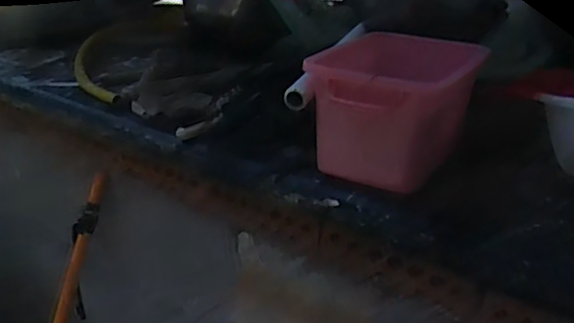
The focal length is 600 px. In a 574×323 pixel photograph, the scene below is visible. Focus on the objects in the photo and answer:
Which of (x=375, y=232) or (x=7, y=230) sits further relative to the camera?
(x=7, y=230)

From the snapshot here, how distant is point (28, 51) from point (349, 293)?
3.070ft

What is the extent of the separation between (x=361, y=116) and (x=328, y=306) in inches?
12.03

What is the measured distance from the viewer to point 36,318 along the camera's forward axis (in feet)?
4.623

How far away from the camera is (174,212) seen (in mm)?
1049

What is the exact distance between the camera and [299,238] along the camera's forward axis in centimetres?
88.5

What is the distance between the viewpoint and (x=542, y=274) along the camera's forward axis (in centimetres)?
64.6

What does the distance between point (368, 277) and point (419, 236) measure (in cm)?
13.0

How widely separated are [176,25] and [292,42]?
25.3cm

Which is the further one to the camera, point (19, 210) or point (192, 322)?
point (19, 210)

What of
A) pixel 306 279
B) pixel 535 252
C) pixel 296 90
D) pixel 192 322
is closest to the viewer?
pixel 535 252

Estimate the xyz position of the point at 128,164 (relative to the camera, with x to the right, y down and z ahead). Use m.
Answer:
(-0.284, 0.005, 1.079)

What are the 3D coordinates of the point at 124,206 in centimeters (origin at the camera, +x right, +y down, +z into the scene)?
(-30.4, 8.4, 112.0)

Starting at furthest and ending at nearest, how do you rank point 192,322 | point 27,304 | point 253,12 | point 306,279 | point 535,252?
point 27,304
point 253,12
point 192,322
point 306,279
point 535,252

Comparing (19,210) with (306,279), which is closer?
(306,279)

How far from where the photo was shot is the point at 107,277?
1179 mm

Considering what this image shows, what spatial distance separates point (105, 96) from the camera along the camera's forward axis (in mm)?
1064

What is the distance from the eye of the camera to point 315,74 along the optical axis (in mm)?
763

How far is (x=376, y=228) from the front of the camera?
757mm

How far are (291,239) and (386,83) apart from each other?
312 millimetres

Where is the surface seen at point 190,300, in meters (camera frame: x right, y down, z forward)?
(-0.172, 0.249, 1.074)

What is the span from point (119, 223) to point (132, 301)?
0.154m

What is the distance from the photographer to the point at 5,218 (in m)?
1.439
